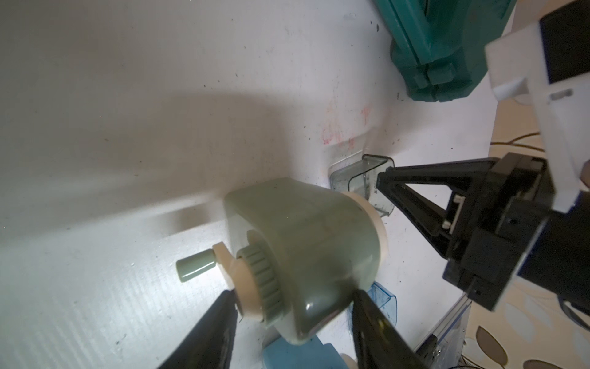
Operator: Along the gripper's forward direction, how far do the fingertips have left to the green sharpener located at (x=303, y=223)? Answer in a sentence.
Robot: Ignoring sideways offset, the green sharpener located at (x=303, y=223) is ahead of the fingertips along the gripper's pointing direction by 0.5 inches.
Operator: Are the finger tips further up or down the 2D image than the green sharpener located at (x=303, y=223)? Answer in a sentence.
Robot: The finger tips are further down in the 2D image.
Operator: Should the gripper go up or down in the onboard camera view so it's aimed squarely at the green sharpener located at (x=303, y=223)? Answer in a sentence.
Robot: Seen from the hand camera, aiming at the green sharpener located at (x=303, y=223) calls for a shift up.
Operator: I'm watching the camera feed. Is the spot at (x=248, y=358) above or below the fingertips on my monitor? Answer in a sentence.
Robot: The spot at (x=248, y=358) appears below the fingertips in the image.
